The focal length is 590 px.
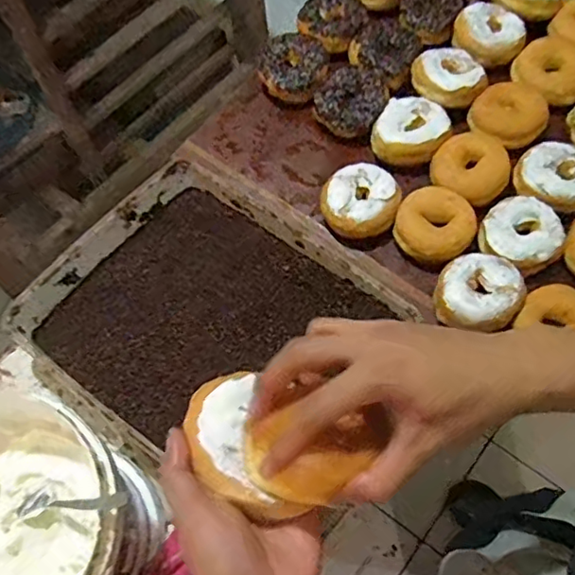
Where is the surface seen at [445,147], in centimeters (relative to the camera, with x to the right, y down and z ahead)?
(20.2, -17.4, 76.0)

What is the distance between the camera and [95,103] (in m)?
1.61

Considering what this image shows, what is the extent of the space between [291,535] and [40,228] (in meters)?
1.43

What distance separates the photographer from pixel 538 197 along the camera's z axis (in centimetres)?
73.1

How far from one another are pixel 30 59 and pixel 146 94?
351 millimetres

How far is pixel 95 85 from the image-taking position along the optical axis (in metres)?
1.62

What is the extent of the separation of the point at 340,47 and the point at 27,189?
3.206 ft

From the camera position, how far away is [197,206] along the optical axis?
76.3cm

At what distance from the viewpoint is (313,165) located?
815 millimetres

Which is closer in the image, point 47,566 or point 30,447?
point 47,566

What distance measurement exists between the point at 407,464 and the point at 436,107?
60.5cm

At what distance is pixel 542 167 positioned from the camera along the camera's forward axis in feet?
2.43

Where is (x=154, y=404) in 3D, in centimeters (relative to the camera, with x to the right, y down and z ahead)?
(-14.0, 12.7, 64.6)

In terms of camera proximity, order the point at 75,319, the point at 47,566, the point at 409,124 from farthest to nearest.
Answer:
the point at 409,124 > the point at 75,319 > the point at 47,566

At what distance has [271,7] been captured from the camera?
8.127ft

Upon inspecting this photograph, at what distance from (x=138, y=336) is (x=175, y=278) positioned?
0.271 feet

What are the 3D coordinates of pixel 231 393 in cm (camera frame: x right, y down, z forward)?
(-3.5, 6.9, 38.0)

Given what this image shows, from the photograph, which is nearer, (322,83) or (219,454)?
(219,454)

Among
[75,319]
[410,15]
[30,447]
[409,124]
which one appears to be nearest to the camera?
[30,447]

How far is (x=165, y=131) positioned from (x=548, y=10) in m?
1.14

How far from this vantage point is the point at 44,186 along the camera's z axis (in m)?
1.58

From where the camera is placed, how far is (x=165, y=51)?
1766 mm

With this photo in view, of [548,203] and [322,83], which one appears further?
[322,83]
